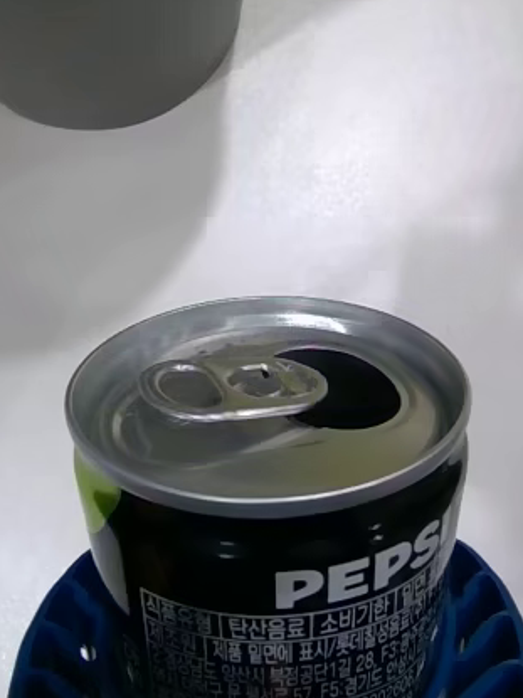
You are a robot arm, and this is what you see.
In this image, the depth of point [12, 589] is roughly 31.4 centimeters.
The actual distance between point [515, 209] and point [184, 234] is close to 17.1 centimeters.
Point [184, 234] appears at a camera distance of 33.1 centimeters.
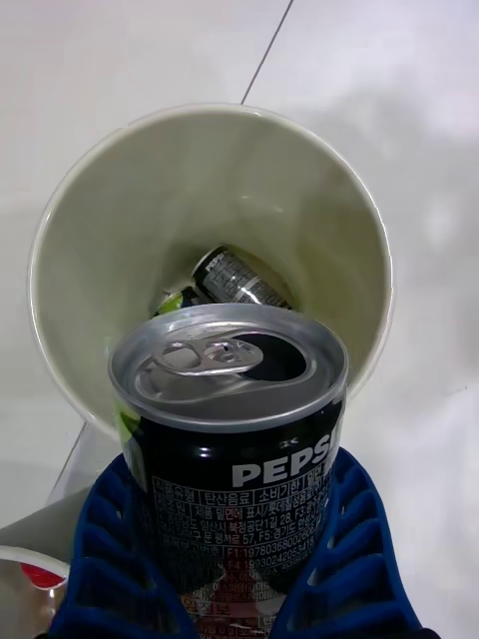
In this image, the depth of point [73, 453] is roughly 42.6 centimeters.
The actual distance between point [134, 165] and point [437, 236] is close to 35.2 centimeters.
Point [437, 236] appears at a camera distance of 44.5 centimeters.
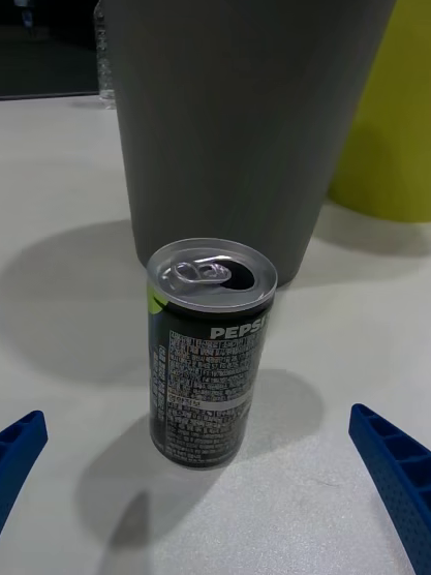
In this image, the depth of point [69, 402] is roughly 22.7 centimeters.
The actual distance between point [193, 77] and point [7, 387] is close to 20.6 centimeters.
Point [193, 77] appears at a camera distance of 22.7 centimeters.
